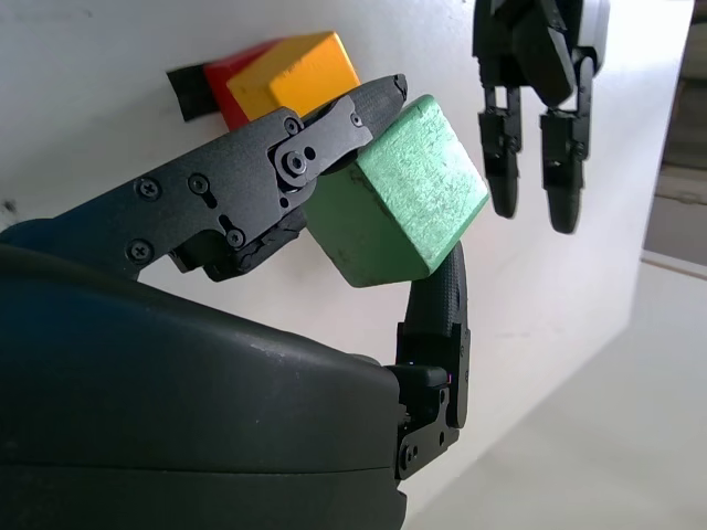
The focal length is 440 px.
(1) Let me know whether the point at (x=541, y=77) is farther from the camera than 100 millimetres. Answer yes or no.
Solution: Yes.
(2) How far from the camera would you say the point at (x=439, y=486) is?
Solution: About 58.0 centimetres.
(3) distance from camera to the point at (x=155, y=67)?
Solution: About 23.9 centimetres.
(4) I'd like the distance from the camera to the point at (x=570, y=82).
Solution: About 24.0 centimetres.
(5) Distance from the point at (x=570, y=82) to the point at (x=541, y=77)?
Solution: About 1.6 centimetres.
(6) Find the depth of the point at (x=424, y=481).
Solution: About 55.5 centimetres.
